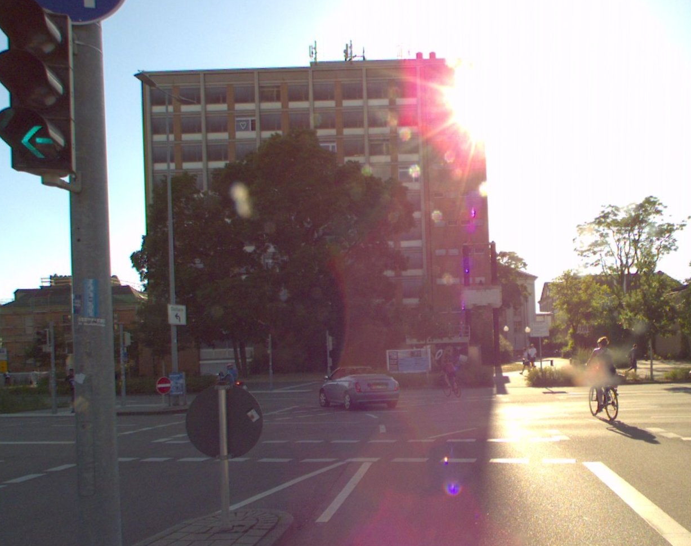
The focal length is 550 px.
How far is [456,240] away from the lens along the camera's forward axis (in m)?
68.5

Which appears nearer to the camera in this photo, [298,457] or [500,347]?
[298,457]

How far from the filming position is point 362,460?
296 inches

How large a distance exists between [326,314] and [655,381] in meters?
24.0

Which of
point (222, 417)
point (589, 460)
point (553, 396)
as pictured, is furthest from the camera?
point (553, 396)

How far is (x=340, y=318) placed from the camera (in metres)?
44.7

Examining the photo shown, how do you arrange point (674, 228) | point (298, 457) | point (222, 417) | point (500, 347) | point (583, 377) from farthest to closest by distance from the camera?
1. point (674, 228)
2. point (500, 347)
3. point (583, 377)
4. point (298, 457)
5. point (222, 417)

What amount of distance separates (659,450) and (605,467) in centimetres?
143

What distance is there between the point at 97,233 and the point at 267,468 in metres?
4.84

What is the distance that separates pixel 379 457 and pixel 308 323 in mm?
33835

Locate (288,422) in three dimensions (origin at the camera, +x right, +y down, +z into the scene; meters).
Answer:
(-1.35, 3.70, 13.81)

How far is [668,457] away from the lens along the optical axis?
6143mm

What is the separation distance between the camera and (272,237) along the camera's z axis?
48.6m

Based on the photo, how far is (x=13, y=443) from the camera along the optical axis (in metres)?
13.0

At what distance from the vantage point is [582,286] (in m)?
64.3

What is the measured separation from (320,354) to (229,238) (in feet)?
38.2

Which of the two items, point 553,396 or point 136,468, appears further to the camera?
point 553,396

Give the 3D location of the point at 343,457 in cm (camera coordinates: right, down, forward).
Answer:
(-1, 269, 797)

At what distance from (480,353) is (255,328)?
20.2 meters

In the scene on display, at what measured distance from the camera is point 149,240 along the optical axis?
1720 inches

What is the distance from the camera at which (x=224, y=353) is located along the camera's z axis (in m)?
59.3

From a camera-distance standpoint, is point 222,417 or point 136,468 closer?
point 222,417

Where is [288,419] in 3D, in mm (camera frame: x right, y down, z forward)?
(-1449, 3902, 14907)
